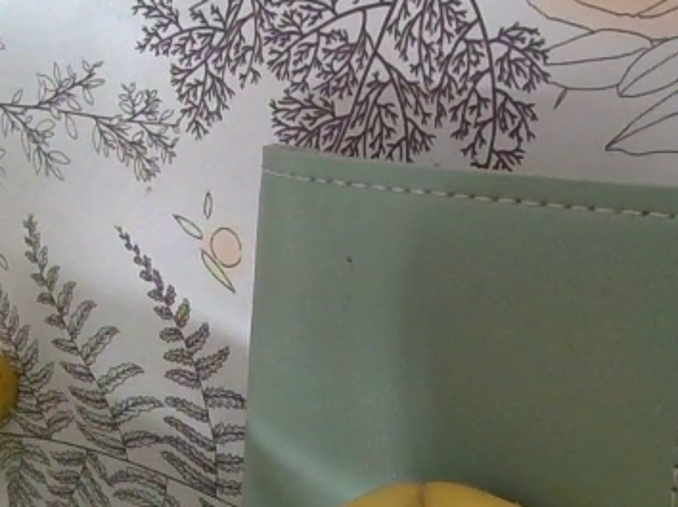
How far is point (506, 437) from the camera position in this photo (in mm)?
92

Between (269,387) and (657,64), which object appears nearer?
(657,64)

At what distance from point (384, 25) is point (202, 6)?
3.7 cm

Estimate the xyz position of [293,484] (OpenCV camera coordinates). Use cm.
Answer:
(-0.7, 3.6, 11.8)

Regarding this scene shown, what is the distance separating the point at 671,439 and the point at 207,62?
97mm

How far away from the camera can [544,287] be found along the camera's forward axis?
87 mm

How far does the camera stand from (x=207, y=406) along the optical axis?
0.148m

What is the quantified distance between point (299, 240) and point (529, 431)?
41 millimetres

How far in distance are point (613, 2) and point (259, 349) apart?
72 mm

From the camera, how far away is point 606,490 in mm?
87

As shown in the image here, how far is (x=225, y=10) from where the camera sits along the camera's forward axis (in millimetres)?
130

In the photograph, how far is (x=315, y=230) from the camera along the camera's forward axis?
0.347ft

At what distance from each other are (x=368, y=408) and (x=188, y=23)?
7.6 centimetres

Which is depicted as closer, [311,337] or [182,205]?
[311,337]

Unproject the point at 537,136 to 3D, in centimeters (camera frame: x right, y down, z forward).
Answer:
(2.8, -1.6, 10.3)

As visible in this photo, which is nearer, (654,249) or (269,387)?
(654,249)

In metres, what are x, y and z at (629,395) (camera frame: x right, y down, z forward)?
(0.034, 0.016, 0.084)

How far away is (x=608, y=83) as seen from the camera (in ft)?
0.316

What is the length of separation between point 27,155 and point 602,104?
4.85 inches

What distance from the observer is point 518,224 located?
88 mm

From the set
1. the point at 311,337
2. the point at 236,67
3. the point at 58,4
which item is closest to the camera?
the point at 311,337

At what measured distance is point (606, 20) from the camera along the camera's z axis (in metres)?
0.095

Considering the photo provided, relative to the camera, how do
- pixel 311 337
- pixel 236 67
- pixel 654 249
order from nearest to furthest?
pixel 654 249 < pixel 311 337 < pixel 236 67
